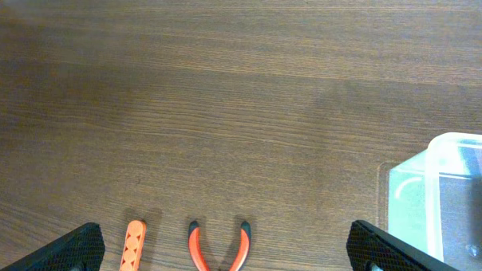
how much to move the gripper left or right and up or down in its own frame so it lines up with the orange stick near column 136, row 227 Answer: The gripper should go 107 millimetres to the left and 149 millimetres down.
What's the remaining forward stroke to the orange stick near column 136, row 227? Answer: 158 millimetres along the approach axis.
